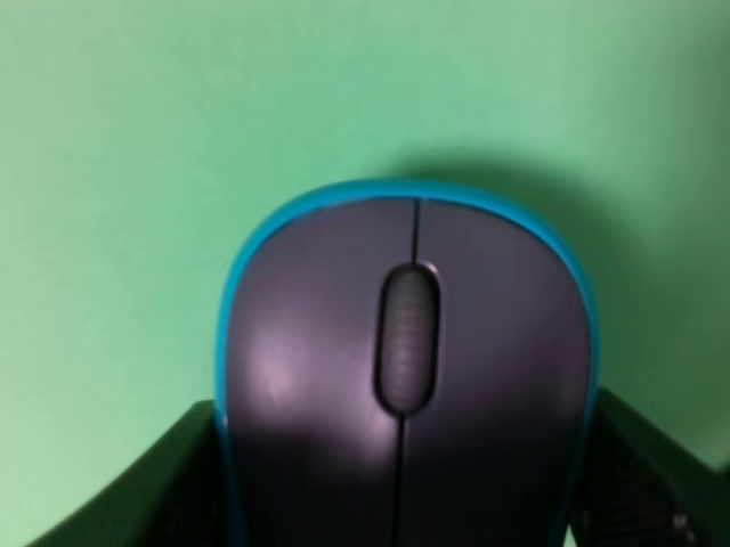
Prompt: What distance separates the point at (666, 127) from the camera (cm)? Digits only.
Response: 13.3

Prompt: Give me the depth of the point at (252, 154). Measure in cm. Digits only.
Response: 13.8

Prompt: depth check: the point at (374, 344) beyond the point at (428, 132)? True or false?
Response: False.

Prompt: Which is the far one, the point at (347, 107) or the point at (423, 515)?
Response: point at (347, 107)

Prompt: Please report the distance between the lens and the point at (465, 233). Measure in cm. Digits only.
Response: 10.3

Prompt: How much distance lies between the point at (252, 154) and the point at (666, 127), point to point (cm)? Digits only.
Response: 8.0

